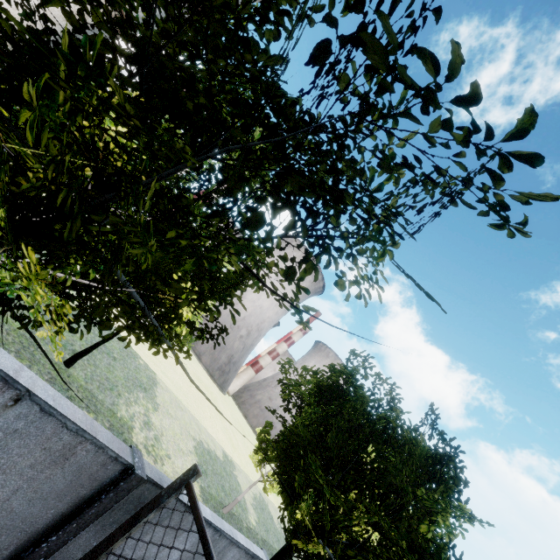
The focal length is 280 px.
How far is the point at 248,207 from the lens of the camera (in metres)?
3.04

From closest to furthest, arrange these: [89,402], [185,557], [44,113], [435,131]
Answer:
[435,131], [44,113], [185,557], [89,402]

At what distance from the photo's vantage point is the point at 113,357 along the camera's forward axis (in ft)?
50.6

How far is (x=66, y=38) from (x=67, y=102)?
0.49 metres

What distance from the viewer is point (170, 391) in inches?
892

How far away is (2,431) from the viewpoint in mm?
1485

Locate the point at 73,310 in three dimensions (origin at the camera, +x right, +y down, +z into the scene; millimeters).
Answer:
(-3600, 525, 4871)

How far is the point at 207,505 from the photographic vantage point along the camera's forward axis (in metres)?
14.8

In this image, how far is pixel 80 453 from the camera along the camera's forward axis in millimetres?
1757

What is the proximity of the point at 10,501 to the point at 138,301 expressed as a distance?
2103mm

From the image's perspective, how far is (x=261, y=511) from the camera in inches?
1051

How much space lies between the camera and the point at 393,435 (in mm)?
11688

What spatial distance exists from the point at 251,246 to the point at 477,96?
2976 mm

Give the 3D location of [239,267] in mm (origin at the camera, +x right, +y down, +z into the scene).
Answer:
(-493, -154, 3395)

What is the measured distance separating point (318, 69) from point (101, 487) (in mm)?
3274

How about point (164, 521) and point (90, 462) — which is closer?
point (90, 462)

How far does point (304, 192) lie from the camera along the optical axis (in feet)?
6.55

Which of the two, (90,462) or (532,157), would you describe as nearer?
(532,157)

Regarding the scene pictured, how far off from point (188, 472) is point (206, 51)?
12.8ft

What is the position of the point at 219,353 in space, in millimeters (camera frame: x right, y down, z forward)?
(-15515, 18641, 71438)

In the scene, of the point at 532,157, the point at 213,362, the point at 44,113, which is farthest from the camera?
the point at 213,362

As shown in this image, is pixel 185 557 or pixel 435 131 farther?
pixel 185 557

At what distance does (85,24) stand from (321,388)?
1123 cm
